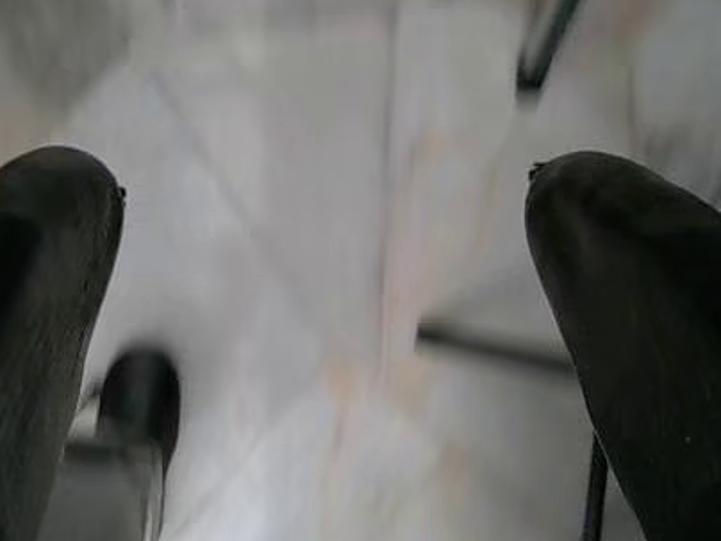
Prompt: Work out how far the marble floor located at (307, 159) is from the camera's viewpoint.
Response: 62.7 centimeters

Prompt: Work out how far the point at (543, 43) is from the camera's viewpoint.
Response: 64.3 centimeters

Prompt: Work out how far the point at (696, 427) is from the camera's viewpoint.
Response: 7.0 centimeters

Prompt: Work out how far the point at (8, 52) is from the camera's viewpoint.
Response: 58.7 centimeters

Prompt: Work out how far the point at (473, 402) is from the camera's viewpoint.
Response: 65.4 centimeters

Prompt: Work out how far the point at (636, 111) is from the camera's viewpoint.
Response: 66.4 centimeters

